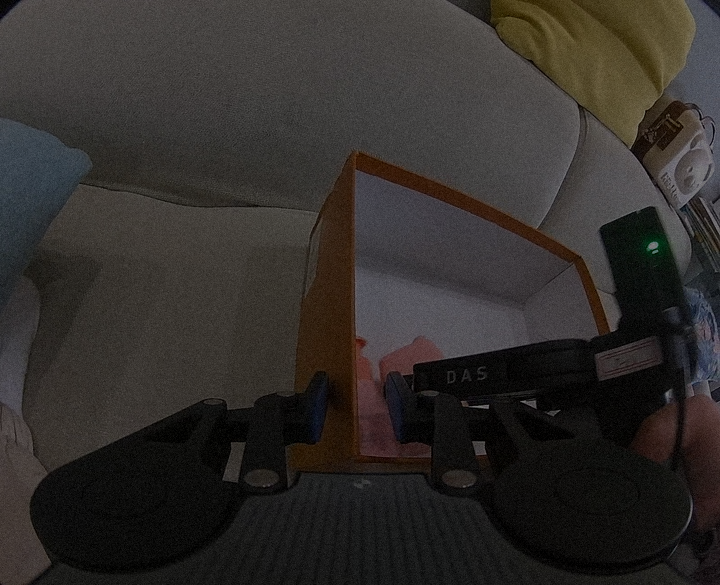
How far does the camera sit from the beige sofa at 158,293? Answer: Roughly 23.2 centimeters
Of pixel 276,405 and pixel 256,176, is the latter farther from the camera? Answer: Yes
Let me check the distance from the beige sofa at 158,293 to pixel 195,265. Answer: Roughly 4.1 centimeters
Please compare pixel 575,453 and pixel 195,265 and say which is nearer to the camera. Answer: Pixel 575,453
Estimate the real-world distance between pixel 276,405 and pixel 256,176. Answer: Roughly 28.6 centimeters
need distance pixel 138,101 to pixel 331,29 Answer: Roughly 18.9 centimeters
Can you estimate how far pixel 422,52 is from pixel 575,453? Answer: Roughly 34.8 centimeters
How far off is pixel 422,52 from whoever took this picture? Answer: Roughly 25.8 centimeters
